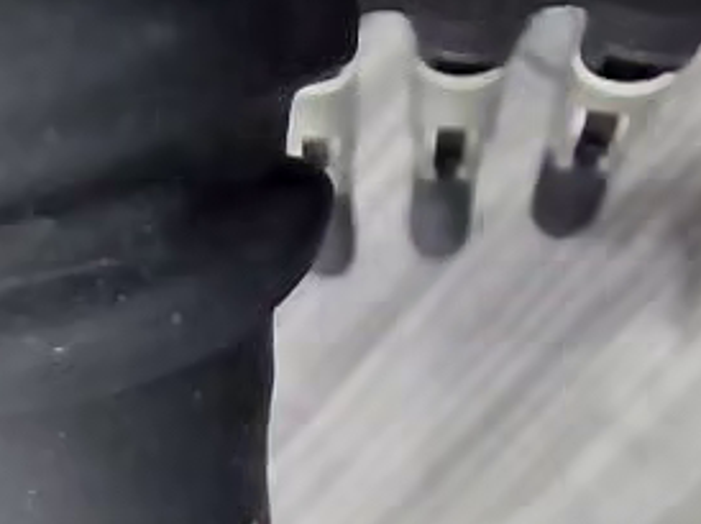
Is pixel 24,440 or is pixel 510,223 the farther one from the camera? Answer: pixel 510,223
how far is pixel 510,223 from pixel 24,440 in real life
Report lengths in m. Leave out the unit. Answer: 0.508
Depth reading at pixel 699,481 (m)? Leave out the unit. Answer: 0.500
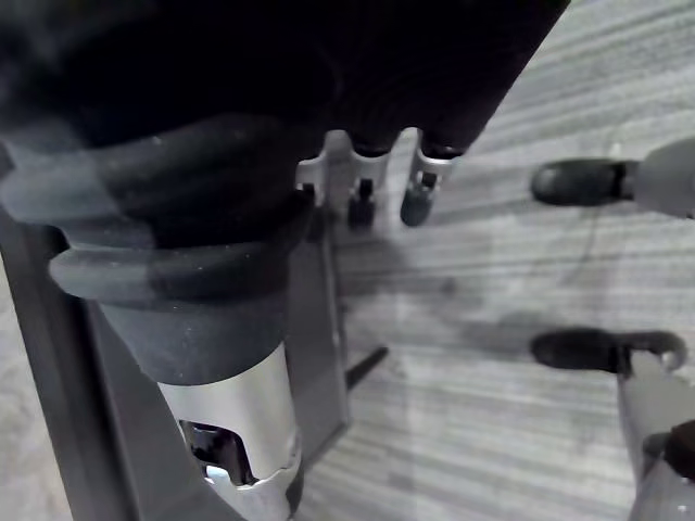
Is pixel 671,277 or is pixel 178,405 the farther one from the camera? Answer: pixel 671,277
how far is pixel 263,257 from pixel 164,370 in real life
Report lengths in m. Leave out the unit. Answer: 0.031
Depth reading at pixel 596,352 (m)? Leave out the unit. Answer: 0.533
